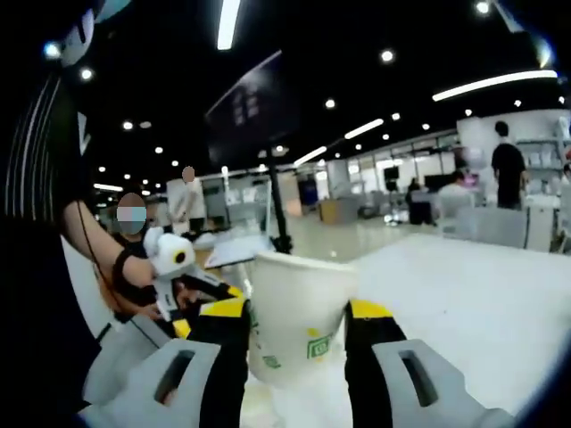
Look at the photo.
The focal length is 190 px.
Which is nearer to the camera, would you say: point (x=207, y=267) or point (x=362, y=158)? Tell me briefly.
Measured from the camera, the closer of point (x=207, y=267) and point (x=362, y=158) is point (x=207, y=267).
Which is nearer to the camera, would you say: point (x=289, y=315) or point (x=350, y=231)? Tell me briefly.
Measured from the camera, the closer of point (x=289, y=315) and point (x=350, y=231) is point (x=289, y=315).
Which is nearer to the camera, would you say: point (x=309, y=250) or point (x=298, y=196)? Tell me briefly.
Measured from the camera, the closer of point (x=309, y=250) and point (x=298, y=196) is point (x=309, y=250).
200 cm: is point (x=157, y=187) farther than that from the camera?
Yes
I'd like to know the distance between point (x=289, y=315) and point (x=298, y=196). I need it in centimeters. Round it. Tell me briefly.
Point (x=289, y=315) and point (x=298, y=196) are 559 cm apart.
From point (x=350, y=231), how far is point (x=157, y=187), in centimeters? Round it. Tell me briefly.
Taking depth into account, point (x=350, y=231) and point (x=157, y=187) are 541 cm apart.
